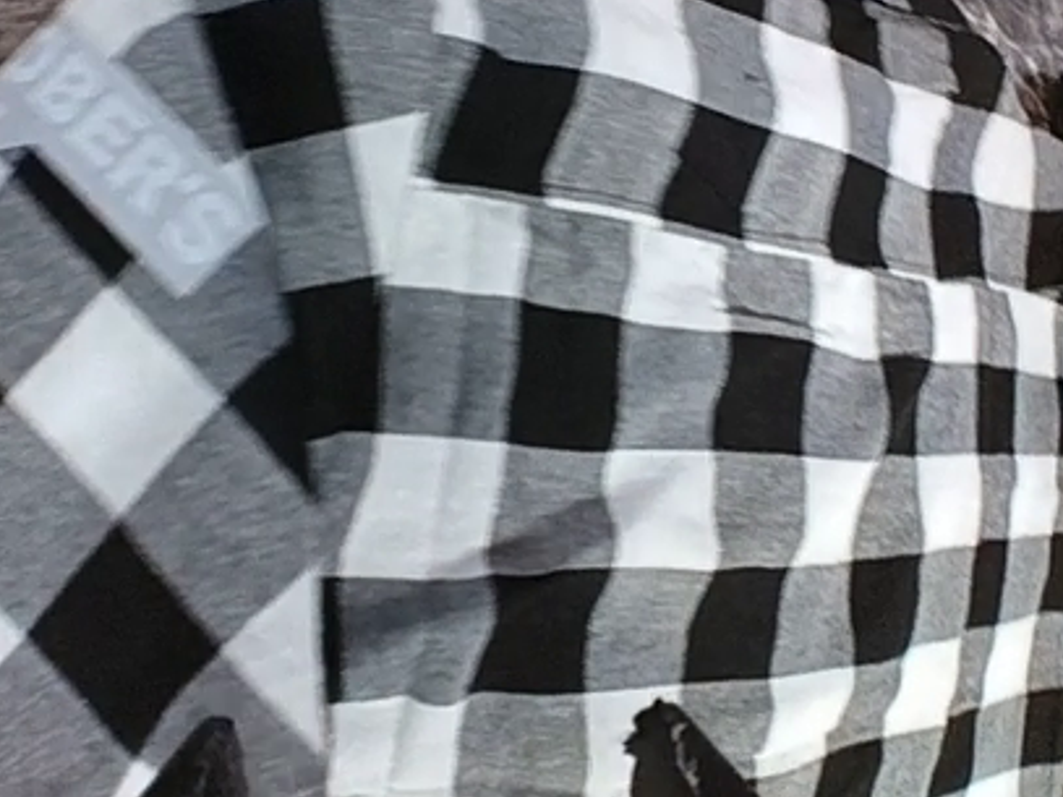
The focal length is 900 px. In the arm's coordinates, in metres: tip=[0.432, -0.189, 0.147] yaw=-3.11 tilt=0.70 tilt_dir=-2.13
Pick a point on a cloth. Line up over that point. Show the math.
Cloth: at (662, 346)
Where the gripper would land: (268, 618)
Offset right in the picture ≈ 0.134 m
Offset up in the picture ≈ 0.059 m
Picture right, in the arm's axes = (cos(yaw), sin(yaw)) = (cos(-3.11), sin(-3.11)) = (-1.000, -0.032)
Picture up, in the arm's axes = (-sin(yaw), cos(yaw)) = (0.032, -1.000)
Move = offset right · picture right + offset up · picture up = 0.134 · (-1.000, -0.032) + 0.059 · (0.032, -1.000) = (-0.132, -0.063) m
Target = tip + move = (0.432, -0.189) + (-0.132, -0.063) = (0.300, -0.252) m
Length of the move = √((-0.132)² + (-0.063)²) = 0.146 m
Lined up before the move (within 0.02 m)? 0.146 ≥ 0.02, so no
